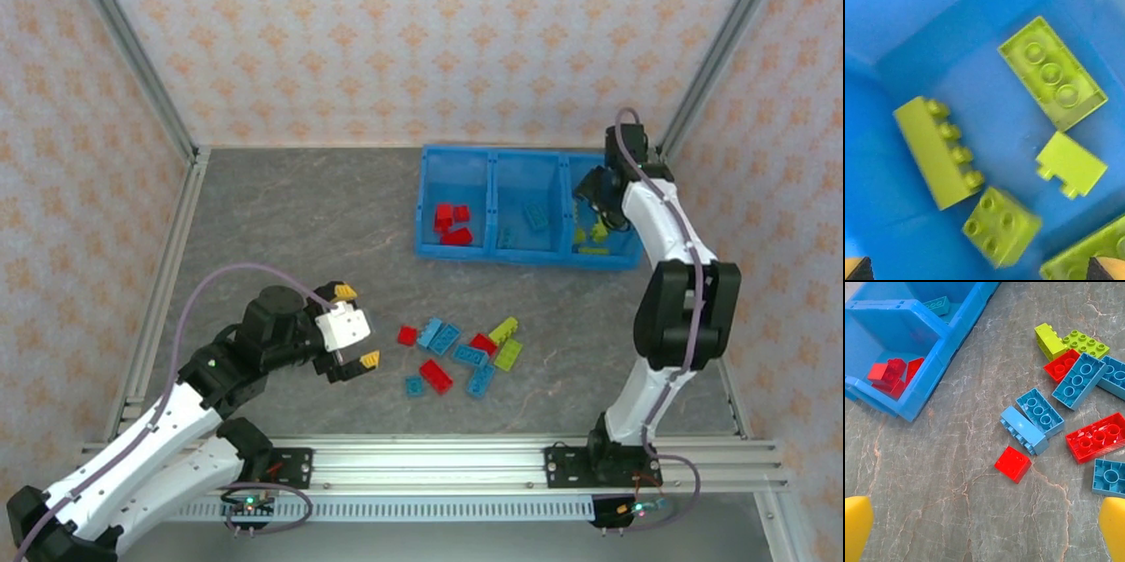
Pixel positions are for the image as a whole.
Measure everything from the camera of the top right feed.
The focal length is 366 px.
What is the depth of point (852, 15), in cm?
19.9
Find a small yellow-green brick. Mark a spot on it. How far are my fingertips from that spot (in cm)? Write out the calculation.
Where the fingertips would meet: pixel (979, 274), depth: about 9.3 cm
Small yellow-green brick: pixel (1001, 225), depth: about 20.5 cm
Forward = object depth - fingertip depth = 20.5 - 9.3 = 11.2 cm
Right of the fingertips: about 1.3 cm
Down from the fingertips: about 1.5 cm
Distance = sqrt(forward^2 + right^2 + down^2) = sqrt(11.2^2 + 1.3^2 + 1.5^2) = 11.4 cm
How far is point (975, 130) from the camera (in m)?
0.23
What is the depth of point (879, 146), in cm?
19.2
